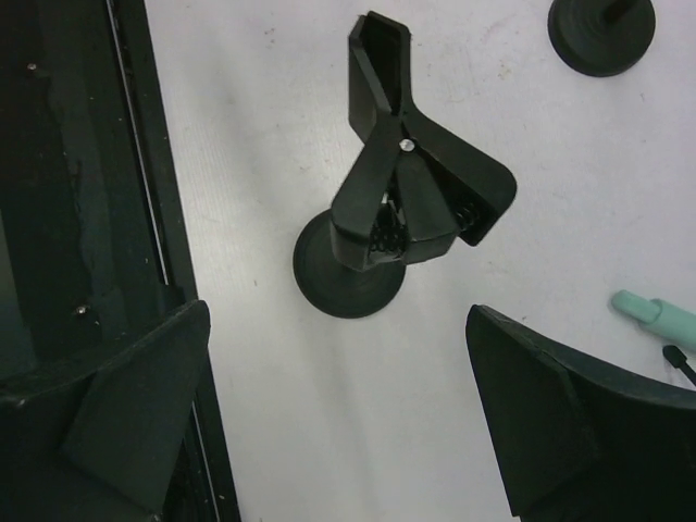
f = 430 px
At what distance from the camera does point (389, 162) appear? ~11.5 centimeters
Determine the distance from point (462, 461) to point (574, 446). ~38.1 centimeters
Distance of point (574, 446) from the lens? ~8.0 centimeters
Tell me: point (44, 409) or point (179, 148), which is nearer the camera? Point (44, 409)
How far off is point (489, 59) from whoever took this picture? ~44.4 centimeters
In this photo, does point (262, 300) lie less than 93 centimeters from the point the shot was taken from? Yes
Report the depth value at point (462, 461). ~41.7 centimeters
